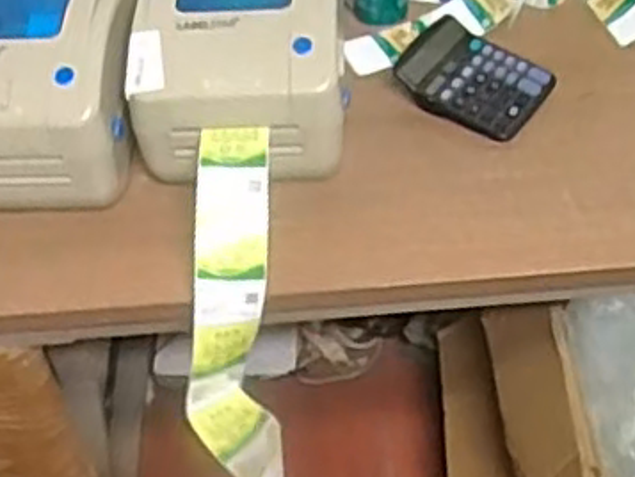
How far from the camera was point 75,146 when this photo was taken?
0.941 m

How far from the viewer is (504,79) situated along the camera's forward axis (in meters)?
1.103

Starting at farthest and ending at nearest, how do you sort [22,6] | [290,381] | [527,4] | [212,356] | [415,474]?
[290,381], [415,474], [527,4], [22,6], [212,356]

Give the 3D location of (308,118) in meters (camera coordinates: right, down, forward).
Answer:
(-0.008, -0.112, 0.962)

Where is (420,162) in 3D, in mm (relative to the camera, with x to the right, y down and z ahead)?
(106, -78, 1066)

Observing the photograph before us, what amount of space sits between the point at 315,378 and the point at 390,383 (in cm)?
13.0

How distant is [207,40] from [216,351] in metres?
0.290

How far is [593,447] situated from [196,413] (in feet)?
1.461

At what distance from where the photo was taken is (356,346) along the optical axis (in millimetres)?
1844

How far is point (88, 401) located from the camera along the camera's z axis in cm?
146.1

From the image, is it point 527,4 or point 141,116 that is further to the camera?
point 527,4

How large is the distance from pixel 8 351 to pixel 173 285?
179 mm

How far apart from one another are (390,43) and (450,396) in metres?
0.623

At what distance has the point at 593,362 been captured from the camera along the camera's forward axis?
1.255 m

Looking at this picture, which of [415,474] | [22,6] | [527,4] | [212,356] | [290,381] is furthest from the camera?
[290,381]

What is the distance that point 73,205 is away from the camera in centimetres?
102.2

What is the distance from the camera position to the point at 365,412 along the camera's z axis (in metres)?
1.741

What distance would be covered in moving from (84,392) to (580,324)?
676 mm

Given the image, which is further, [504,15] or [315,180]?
[504,15]

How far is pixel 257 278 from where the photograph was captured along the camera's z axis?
944 mm

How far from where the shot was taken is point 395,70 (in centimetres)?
113.3

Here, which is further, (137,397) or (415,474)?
(137,397)

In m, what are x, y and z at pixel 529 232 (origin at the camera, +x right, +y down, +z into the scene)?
(0.202, -0.006, 0.991)
